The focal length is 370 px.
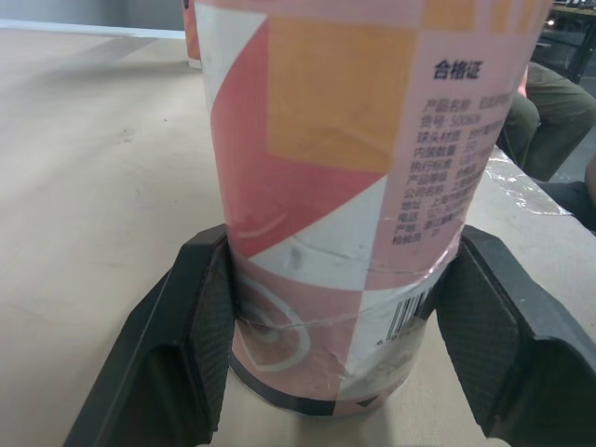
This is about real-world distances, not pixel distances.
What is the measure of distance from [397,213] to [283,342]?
39mm

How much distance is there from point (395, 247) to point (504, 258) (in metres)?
0.025

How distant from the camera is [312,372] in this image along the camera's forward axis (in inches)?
3.22

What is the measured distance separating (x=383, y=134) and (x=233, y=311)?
0.052 metres

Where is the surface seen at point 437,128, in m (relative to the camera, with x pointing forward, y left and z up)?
(0.055, -0.021, 0.014)

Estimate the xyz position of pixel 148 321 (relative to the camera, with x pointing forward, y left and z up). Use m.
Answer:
(0.061, 0.025, -0.016)

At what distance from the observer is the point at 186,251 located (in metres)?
0.075

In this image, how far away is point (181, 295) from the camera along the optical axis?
64 mm

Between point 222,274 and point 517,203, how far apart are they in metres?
0.179

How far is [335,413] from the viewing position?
9.0 cm

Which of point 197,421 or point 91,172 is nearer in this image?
point 197,421

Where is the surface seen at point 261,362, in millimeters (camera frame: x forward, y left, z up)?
(88, 9, -33)

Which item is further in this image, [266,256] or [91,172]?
[91,172]

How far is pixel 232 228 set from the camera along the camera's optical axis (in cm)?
7.2

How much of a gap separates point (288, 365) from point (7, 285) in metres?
0.100

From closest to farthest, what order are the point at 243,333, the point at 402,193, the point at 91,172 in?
the point at 402,193 → the point at 243,333 → the point at 91,172

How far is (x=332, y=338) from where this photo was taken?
0.243ft

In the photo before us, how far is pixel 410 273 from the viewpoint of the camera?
0.067 meters

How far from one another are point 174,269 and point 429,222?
48 millimetres

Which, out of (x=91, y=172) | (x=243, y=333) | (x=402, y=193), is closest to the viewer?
(x=402, y=193)

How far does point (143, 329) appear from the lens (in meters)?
0.061

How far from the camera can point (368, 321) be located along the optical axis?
0.071 meters

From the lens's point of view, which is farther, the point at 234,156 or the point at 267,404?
the point at 267,404
